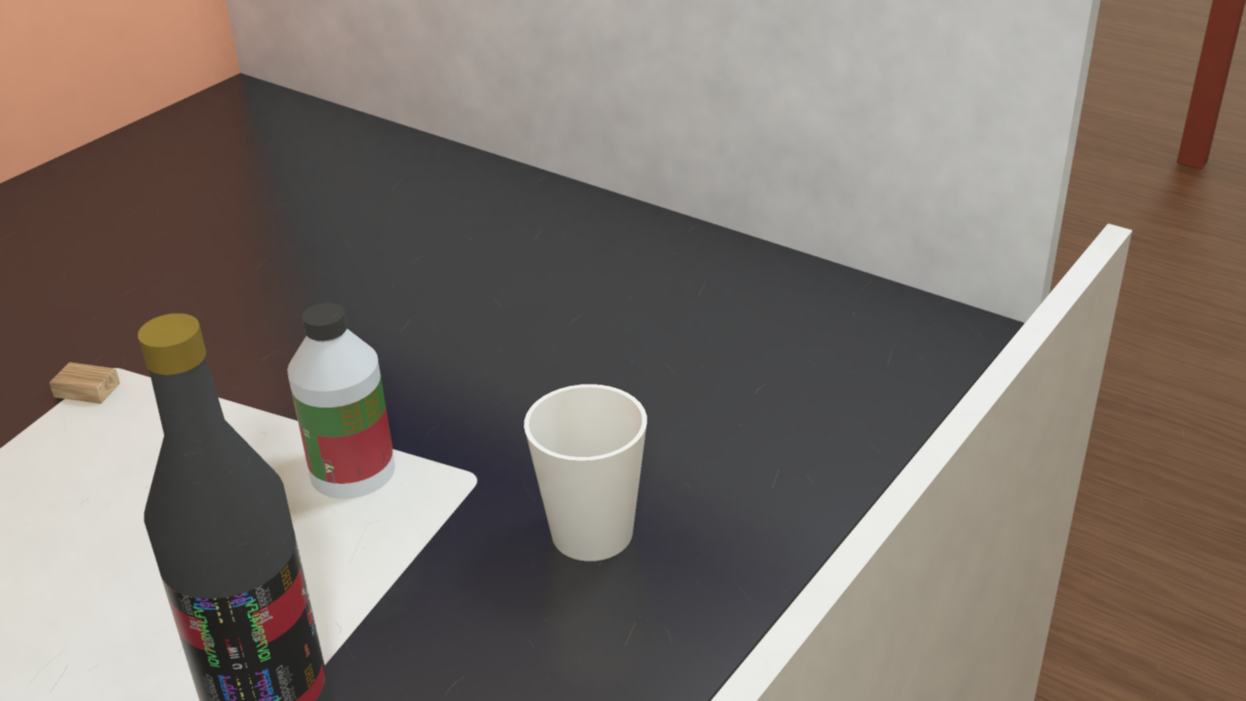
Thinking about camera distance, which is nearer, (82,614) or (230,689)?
(230,689)

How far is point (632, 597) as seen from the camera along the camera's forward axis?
3.113 ft

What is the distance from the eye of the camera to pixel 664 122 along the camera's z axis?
1337mm

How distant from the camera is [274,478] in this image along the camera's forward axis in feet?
2.50

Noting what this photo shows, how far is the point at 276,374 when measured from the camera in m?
1.18

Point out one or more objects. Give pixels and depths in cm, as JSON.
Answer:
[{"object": "bottle", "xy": [224, 538], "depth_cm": 73.0}, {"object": "block", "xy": [84, 382], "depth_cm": 114.5}]

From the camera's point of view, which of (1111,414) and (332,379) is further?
(1111,414)

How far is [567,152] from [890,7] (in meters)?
0.42

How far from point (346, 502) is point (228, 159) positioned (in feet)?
2.01

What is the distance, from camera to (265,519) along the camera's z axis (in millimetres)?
743

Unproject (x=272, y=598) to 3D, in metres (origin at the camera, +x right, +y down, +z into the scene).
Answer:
(-0.195, 0.138, 0.767)

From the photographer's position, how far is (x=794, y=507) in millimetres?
1019

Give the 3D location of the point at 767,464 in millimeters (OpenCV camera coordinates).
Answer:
(111, 88, 1059)

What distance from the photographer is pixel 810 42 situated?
119.4 cm

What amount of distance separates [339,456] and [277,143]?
0.63 meters

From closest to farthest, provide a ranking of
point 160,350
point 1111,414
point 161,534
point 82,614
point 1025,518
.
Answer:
point 160,350
point 161,534
point 82,614
point 1025,518
point 1111,414

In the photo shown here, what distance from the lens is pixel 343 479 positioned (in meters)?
1.03

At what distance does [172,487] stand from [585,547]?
33.0 centimetres
